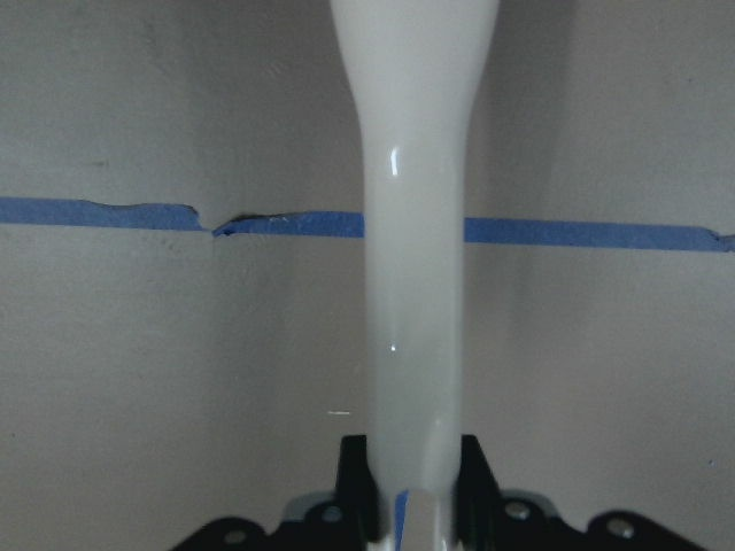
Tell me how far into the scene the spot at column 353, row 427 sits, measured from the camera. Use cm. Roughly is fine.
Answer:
Around 24 cm.
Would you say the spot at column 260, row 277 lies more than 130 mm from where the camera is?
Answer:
yes
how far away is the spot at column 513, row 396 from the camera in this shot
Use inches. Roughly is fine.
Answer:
It's roughly 9 in from the lens.
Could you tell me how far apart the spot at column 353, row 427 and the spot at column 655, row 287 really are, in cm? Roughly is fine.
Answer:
I get 14 cm.
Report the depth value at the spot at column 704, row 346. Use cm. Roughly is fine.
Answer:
I'd estimate 22 cm.
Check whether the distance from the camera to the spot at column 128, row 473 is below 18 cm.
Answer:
no
